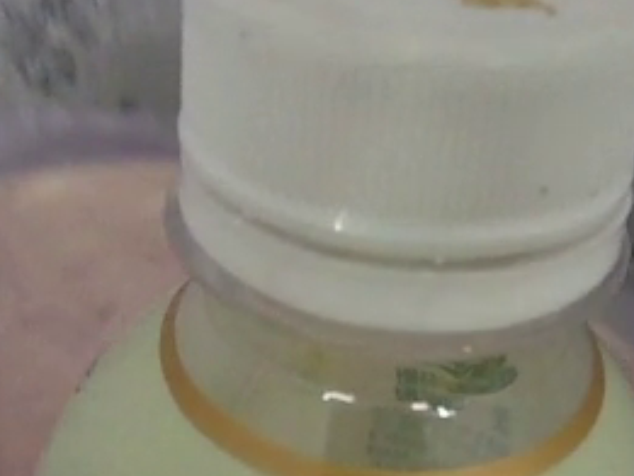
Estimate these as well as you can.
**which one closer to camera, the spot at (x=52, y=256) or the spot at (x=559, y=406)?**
The spot at (x=559, y=406)

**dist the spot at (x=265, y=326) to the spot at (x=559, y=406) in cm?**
Approx. 2.1 centimeters

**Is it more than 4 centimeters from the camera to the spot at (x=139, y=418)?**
Yes

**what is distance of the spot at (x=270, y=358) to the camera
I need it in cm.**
Approx. 6.2 centimeters

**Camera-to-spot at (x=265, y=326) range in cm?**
Approx. 6.2 centimeters

